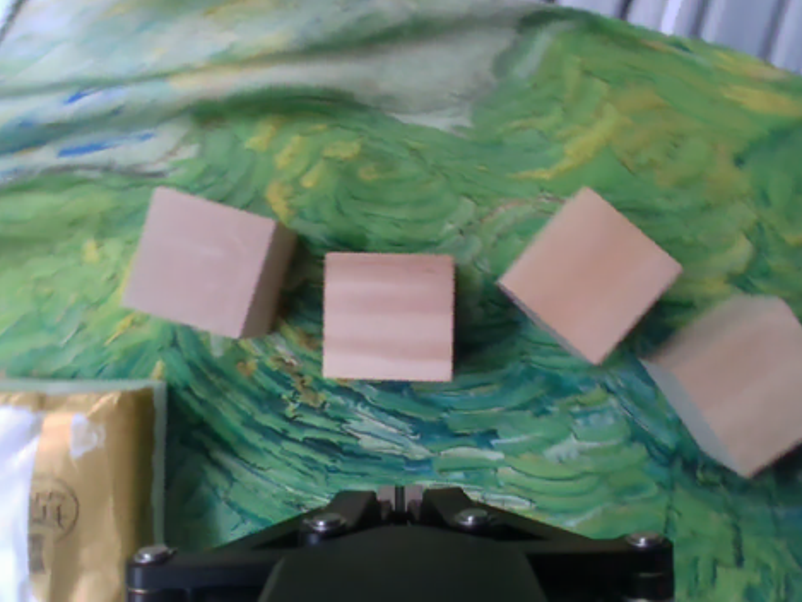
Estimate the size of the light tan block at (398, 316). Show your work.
Physical span ≈ 5.9 cm
Edge pixels: (325, 315), (452, 318)
Span in pixels = √((452 − 325)² + (318 − 315)²) = 127 px
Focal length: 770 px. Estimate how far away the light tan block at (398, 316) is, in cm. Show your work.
Depth = focal length × physical span ÷ span in pixels = 770 × 5.9 ÷ 127 = 35.8 cm
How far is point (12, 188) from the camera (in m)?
0.42
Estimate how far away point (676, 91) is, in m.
0.41
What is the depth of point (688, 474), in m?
0.41
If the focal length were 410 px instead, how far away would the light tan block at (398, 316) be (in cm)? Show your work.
Depth = focal length × physical span ÷ span in pixels = 410 × 5.9 ÷ 127 = 19.0 cm
